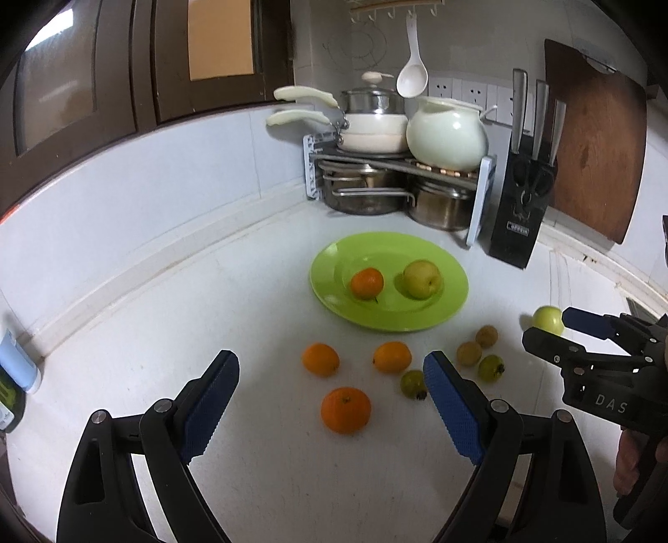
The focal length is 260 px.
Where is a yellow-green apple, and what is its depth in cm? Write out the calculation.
Pixel: (422, 279)
Edges: (410, 263), (432, 294)
Apparent size = sqrt((432 - 410)^2 + (294 - 263)^2) = 38 px
Real size: about 4.8 cm
Distance = focal length * real size / apparent size = 260 * 4.8 / 38 = 32.8 cm
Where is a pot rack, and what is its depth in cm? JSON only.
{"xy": [397, 167], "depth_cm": 42.5}
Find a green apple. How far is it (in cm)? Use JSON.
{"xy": [548, 320], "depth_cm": 22.8}
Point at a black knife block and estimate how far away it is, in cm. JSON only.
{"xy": [522, 209], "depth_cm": 33.1}
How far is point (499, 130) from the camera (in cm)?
41.0
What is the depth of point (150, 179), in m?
0.336
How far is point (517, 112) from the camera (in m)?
0.228
